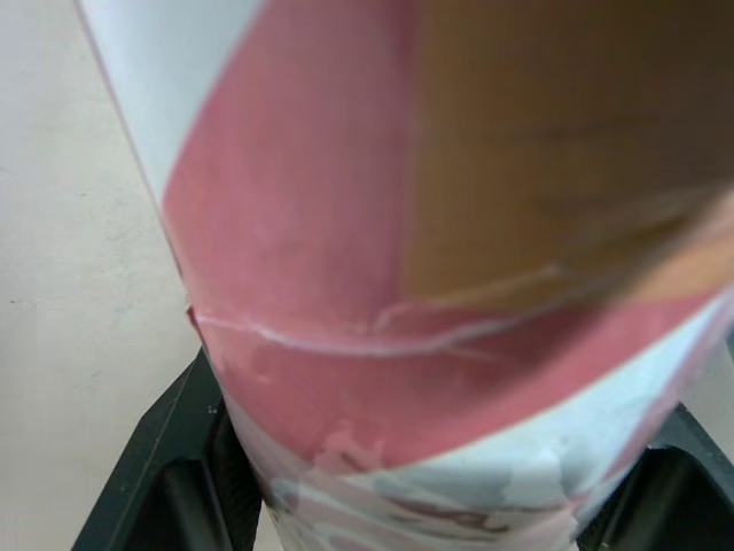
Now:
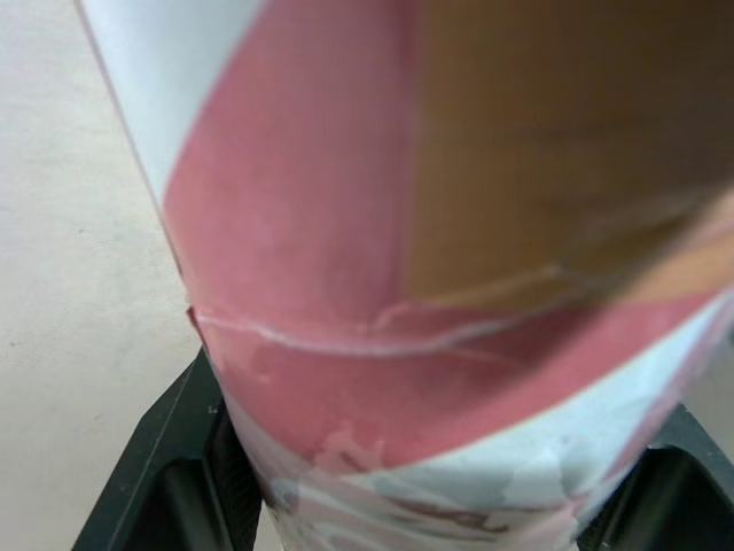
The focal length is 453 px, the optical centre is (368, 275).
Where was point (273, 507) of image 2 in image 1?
on the gripper
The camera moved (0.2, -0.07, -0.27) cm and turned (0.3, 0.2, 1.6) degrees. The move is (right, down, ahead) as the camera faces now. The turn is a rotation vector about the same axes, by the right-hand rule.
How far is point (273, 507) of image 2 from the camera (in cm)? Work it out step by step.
In image 1: it moves with the camera, so can't triangulate
Depth by eye ≈ 7.2 cm
